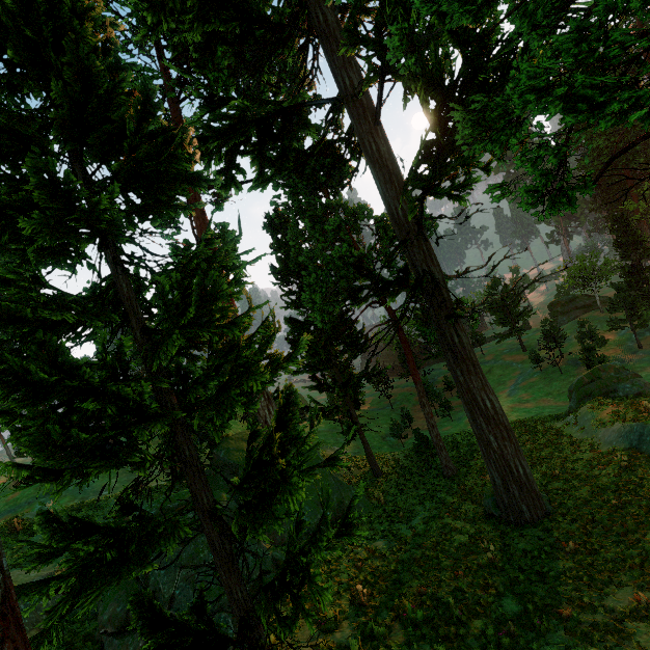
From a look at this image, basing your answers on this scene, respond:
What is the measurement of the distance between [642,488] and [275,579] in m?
17.4

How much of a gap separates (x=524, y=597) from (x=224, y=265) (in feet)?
43.4

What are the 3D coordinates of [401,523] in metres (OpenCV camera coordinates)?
(4.49, 11.69, 19.63)

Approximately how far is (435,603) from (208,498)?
9.71 m

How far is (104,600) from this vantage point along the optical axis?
37.1 feet

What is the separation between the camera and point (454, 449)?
99.1ft

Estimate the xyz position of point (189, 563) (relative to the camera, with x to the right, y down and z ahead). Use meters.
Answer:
(-4.84, 8.51, 11.93)

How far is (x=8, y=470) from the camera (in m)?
3.39

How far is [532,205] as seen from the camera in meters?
7.15

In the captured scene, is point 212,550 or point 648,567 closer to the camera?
point 212,550

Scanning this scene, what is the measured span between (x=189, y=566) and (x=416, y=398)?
161 ft

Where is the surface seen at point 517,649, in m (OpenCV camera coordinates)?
(4.68, 7.88, 8.13)

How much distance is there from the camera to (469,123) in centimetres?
811

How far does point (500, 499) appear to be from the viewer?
16.2 m

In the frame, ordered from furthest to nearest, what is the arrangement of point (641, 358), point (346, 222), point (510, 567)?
point (641, 358) > point (346, 222) > point (510, 567)

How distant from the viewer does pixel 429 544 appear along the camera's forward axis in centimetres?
1523

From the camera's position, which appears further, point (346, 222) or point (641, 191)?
point (641, 191)

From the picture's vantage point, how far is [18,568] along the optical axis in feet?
48.3

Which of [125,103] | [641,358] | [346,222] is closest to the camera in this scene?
[125,103]

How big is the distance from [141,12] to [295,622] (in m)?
22.0

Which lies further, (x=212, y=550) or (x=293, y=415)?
(x=293, y=415)

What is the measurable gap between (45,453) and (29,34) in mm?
5869

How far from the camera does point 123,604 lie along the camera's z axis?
11.1m
